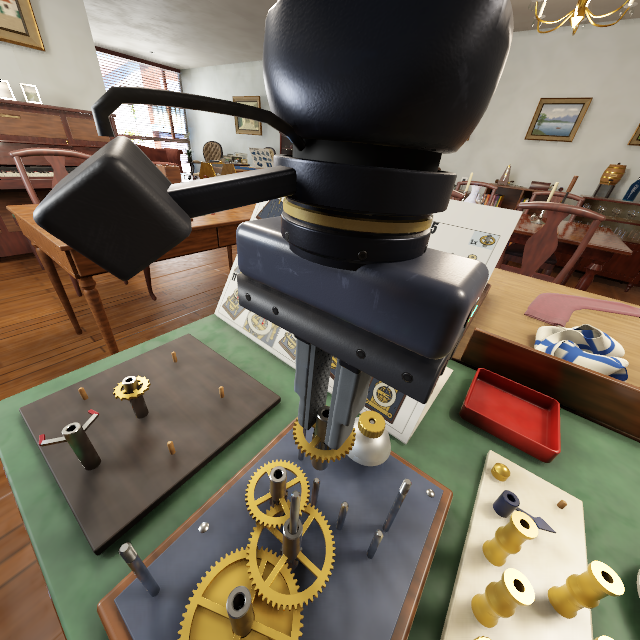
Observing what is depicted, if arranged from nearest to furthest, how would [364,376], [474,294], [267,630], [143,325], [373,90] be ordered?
[373,90] → [474,294] → [364,376] → [267,630] → [143,325]

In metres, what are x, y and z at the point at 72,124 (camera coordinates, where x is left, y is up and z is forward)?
(2.209, 1.745, 2.440)

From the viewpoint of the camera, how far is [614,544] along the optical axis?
26.9 cm

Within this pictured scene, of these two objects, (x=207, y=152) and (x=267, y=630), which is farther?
(x=207, y=152)

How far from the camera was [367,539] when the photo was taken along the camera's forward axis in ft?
0.770

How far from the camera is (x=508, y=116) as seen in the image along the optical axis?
3.563 metres

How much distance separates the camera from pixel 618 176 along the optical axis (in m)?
3.053

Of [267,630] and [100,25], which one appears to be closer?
[267,630]

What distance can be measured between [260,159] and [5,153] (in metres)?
2.976

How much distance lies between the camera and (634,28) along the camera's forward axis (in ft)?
9.090

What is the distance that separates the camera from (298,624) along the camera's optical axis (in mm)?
177

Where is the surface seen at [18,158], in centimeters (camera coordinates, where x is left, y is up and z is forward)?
(177.1, 94.9, 160.5)

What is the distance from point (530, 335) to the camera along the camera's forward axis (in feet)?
1.965

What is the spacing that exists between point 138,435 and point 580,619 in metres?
0.435

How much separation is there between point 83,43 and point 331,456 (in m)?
4.169

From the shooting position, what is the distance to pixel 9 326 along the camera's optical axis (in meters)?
1.712

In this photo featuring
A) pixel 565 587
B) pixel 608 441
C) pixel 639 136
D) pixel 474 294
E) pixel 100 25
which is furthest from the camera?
pixel 100 25

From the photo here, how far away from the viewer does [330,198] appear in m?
0.085

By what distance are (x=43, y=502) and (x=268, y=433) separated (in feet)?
0.706

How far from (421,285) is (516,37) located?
5.179 m

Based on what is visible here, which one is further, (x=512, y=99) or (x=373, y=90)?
(x=512, y=99)

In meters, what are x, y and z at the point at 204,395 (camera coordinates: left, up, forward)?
(0.156, -0.102, 0.369)

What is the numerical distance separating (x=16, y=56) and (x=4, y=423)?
371.5cm
